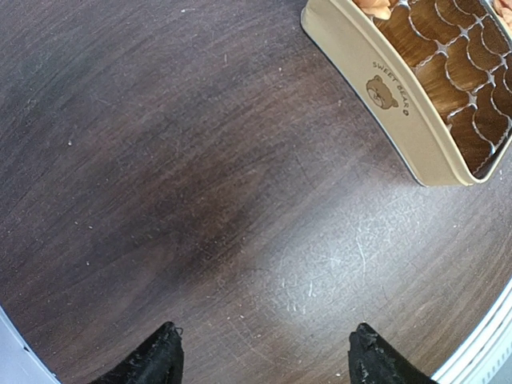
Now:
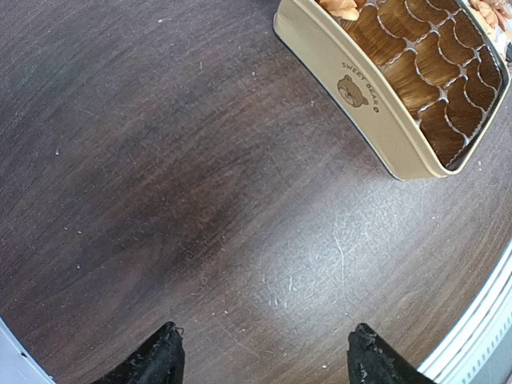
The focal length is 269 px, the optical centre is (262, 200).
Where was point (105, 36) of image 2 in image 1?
[125, 24]
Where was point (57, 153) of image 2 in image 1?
[69, 143]
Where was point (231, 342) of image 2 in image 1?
[245, 347]
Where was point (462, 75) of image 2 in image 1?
[490, 82]
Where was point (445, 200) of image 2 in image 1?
[466, 208]
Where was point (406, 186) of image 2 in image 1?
[429, 193]
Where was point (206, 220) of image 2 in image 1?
[226, 220]
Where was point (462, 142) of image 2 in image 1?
[488, 150]
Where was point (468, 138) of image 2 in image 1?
[495, 146]
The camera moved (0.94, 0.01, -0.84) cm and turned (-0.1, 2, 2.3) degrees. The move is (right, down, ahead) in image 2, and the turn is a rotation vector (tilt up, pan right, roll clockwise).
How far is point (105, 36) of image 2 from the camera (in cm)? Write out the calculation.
In image 1: (125, 24)
Lens distortion: too large to triangulate
Depth by eye ≈ 16.4 cm
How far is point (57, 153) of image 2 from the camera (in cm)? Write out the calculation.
In image 1: (69, 143)
Lens distortion: too large to triangulate
Depth by eye ≈ 15.9 cm
